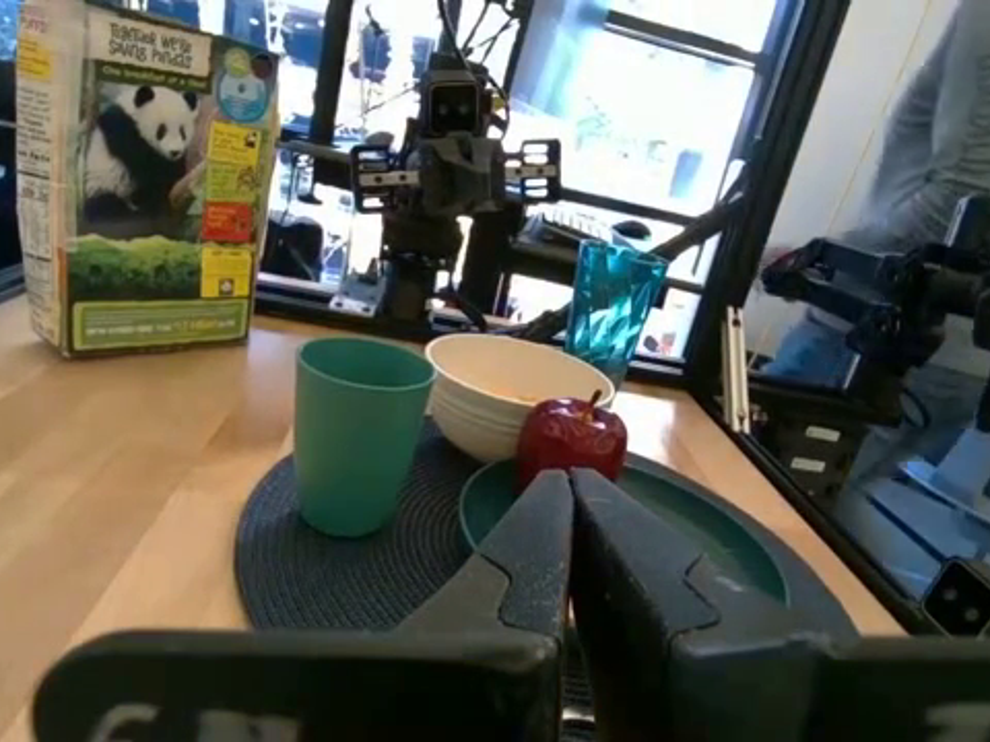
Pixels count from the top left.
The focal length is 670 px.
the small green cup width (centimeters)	6.7
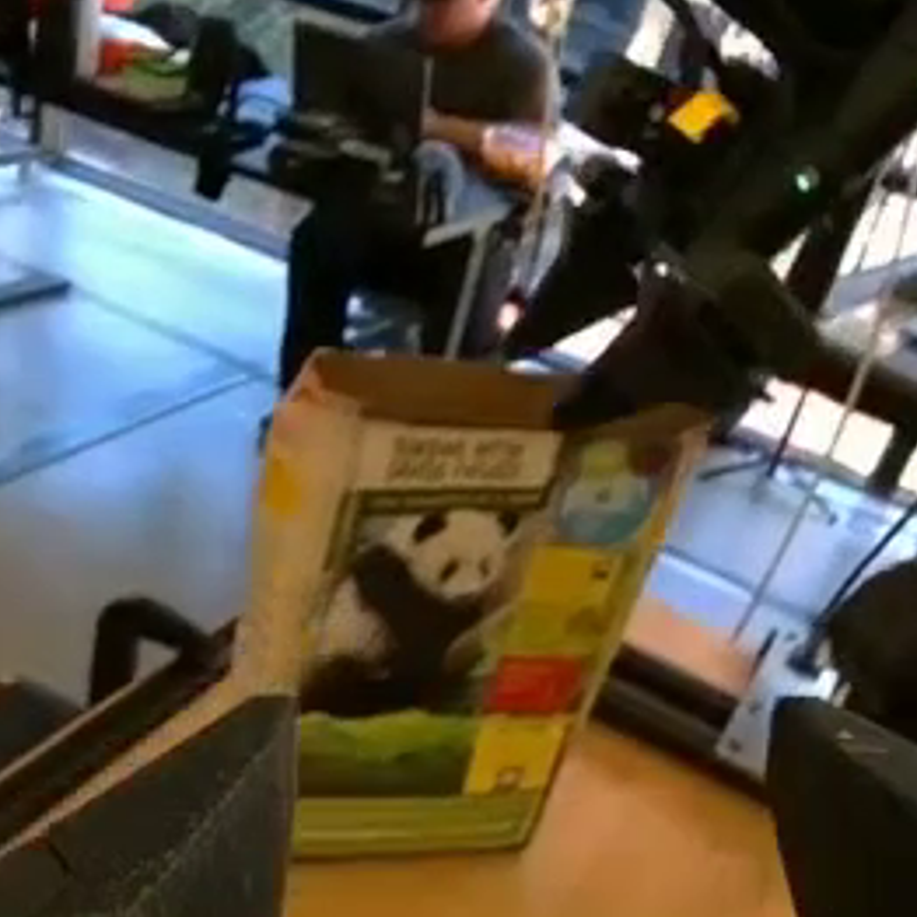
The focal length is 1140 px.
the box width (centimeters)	18.3
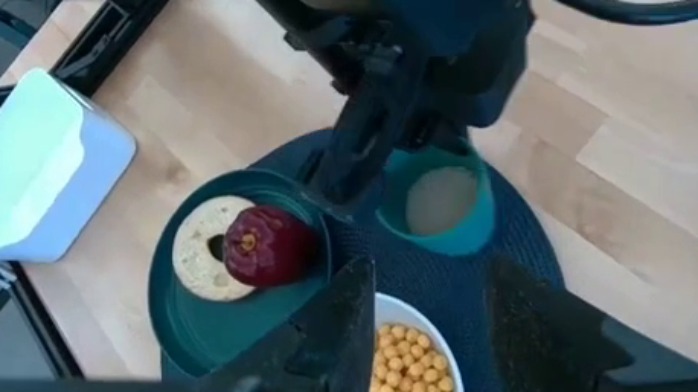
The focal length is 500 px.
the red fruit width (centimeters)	7.9
